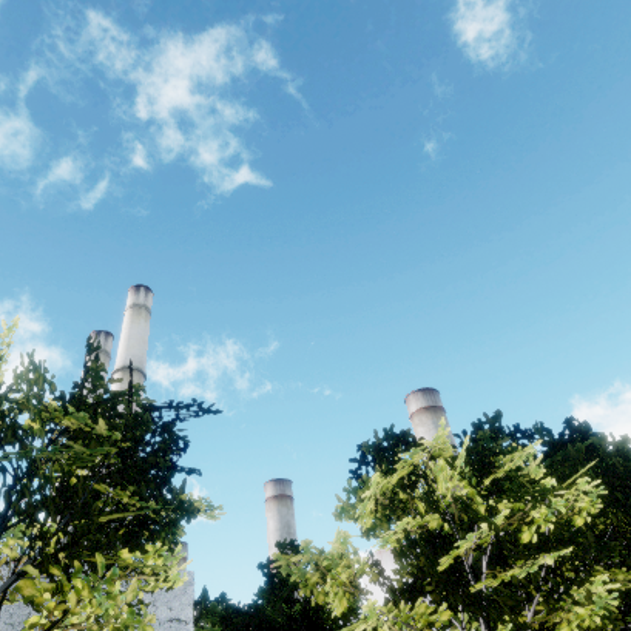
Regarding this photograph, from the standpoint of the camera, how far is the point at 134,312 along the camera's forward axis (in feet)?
126

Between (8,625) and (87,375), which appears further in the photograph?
(8,625)

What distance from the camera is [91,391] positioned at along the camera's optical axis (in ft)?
32.1

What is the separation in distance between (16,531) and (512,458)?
35.0ft

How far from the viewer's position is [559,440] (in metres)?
15.6

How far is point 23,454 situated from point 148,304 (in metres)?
33.0

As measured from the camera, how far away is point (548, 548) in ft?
27.1

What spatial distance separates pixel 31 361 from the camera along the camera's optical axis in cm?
861

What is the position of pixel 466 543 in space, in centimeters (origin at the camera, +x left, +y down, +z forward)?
(-257, 396, 837)

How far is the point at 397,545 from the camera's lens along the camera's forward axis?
32.3 ft

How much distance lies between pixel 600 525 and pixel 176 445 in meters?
9.16

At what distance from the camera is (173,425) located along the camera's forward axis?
10.1 m

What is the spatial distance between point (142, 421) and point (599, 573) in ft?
28.1

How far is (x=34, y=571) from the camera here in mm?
8374

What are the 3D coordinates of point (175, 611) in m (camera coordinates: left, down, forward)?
(4.83, 10.24, 16.48)

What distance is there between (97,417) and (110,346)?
37049mm

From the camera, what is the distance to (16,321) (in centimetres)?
1007

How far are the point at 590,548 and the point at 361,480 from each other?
4.67m

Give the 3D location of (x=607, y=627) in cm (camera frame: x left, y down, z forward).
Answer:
(-485, 525, 817)
